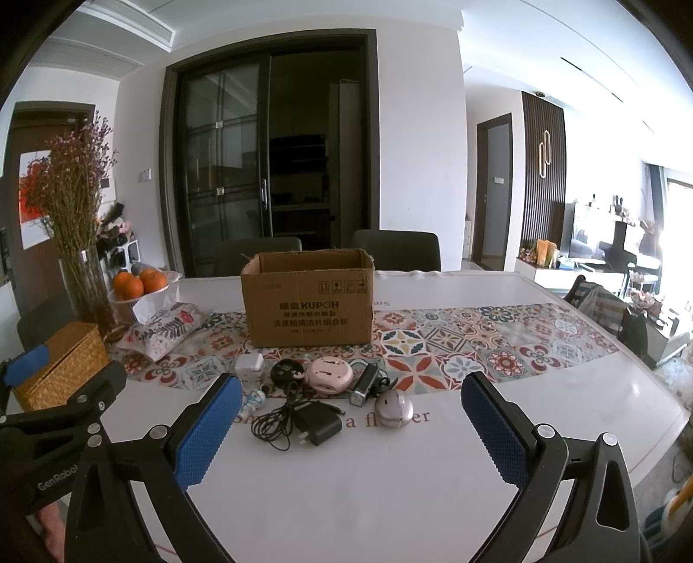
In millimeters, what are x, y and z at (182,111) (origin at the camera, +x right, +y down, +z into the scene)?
(-1263, -1404, 1334)

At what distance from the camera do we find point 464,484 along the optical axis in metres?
0.228

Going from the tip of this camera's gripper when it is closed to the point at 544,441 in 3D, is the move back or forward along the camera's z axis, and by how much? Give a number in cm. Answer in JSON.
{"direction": "back", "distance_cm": 7.3}

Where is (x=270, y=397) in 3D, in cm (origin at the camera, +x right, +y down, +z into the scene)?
(-12.2, 15.0, 37.2)

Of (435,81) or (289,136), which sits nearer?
(435,81)

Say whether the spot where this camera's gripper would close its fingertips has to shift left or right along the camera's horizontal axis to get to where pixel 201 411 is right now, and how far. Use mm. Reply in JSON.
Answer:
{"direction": "left", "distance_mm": 53}

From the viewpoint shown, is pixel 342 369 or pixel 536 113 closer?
pixel 342 369

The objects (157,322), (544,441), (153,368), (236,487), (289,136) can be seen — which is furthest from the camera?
(289,136)

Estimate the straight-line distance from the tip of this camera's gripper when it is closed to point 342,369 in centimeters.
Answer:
27.0

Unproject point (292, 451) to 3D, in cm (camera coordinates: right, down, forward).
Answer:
(-7.2, 18.8, 28.6)

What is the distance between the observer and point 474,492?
0.216 metres

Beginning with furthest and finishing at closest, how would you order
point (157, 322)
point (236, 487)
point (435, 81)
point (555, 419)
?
point (435, 81) > point (157, 322) > point (555, 419) > point (236, 487)

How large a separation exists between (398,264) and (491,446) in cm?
102.1

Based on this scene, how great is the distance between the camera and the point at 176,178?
1542 mm

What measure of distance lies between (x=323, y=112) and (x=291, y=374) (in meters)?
1.884

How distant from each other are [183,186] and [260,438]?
198.4 cm

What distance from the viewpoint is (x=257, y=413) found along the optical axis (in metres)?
0.340

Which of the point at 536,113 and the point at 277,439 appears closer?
the point at 277,439

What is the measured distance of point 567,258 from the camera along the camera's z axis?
2.327m

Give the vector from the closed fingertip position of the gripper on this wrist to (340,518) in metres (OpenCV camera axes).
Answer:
(-0.011, 0.188, 0.074)

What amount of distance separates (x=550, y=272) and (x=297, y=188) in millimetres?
2673

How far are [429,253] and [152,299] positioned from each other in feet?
3.207

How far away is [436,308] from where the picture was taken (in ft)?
2.140

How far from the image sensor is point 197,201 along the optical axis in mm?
1646

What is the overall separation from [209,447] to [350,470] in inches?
9.59

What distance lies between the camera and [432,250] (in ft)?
3.468

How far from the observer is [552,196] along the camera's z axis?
2.229 metres
